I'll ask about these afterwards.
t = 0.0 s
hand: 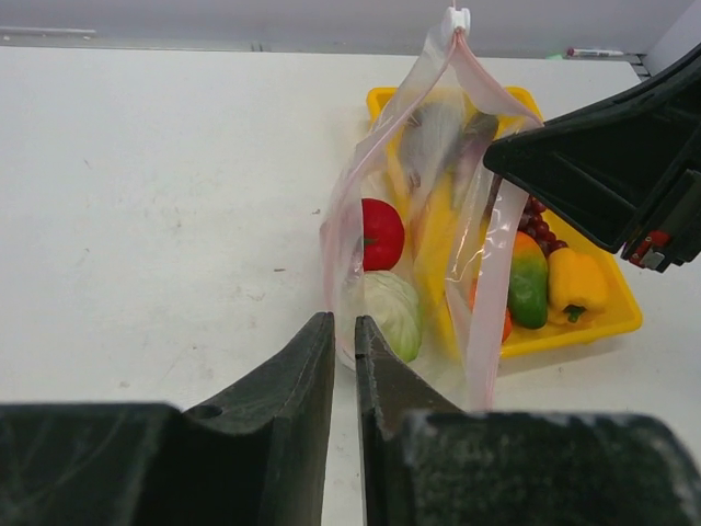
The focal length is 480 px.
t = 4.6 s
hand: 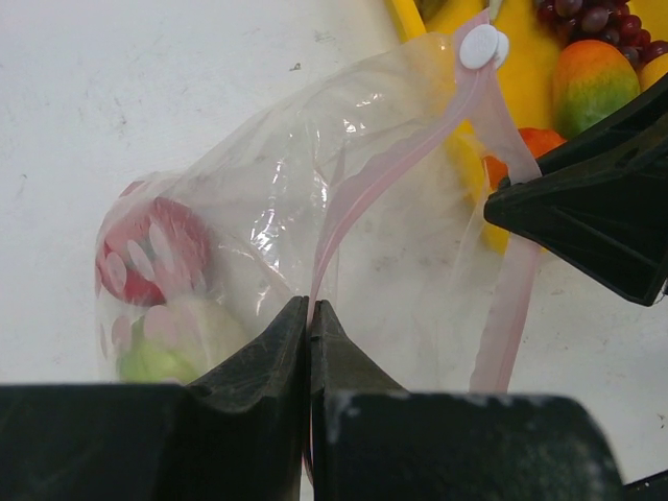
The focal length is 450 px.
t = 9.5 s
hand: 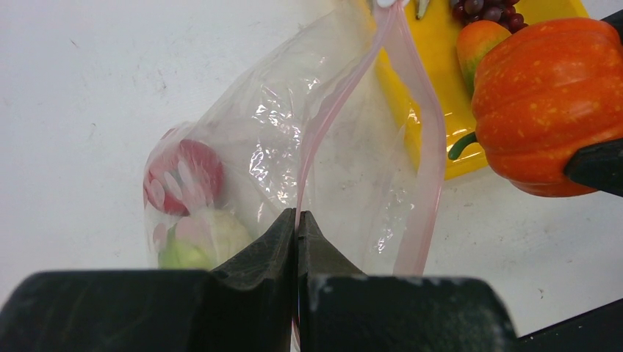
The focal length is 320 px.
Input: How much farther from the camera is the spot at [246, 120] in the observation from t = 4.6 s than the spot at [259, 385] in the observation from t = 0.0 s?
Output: 310mm.
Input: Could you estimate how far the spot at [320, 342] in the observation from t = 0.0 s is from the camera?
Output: 115mm.
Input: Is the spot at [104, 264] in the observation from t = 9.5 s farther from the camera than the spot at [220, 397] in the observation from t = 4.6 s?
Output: Yep.
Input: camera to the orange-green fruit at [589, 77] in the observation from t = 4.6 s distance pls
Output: 354mm.
